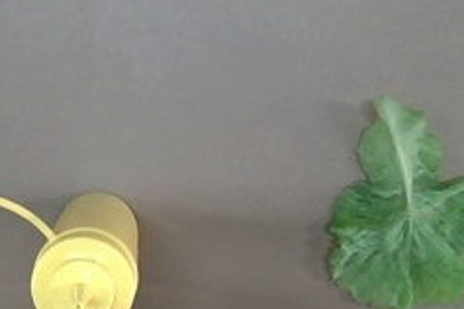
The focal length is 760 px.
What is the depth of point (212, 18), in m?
0.584
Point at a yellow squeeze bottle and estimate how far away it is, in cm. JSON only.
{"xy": [85, 280], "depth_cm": 44.5}
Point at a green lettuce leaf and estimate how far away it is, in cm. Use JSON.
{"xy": [402, 227], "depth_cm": 58.5}
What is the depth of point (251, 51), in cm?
58.7
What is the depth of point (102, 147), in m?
0.599
